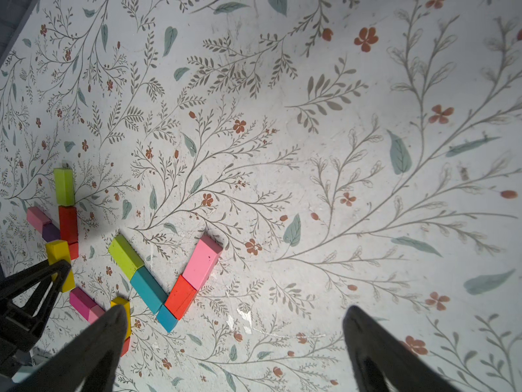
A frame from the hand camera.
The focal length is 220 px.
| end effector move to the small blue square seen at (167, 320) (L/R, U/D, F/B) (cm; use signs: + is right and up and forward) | [-10.0, -20.2, 13.8] |
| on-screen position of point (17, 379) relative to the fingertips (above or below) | below |
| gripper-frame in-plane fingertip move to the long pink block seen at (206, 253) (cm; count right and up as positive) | [-3.8, -9.2] |
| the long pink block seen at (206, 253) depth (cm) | 26.3 |
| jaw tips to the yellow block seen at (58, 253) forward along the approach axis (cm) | 14.8 |
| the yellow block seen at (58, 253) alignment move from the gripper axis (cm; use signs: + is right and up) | [-22.4, -9.9] |
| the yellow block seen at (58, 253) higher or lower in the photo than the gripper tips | higher |
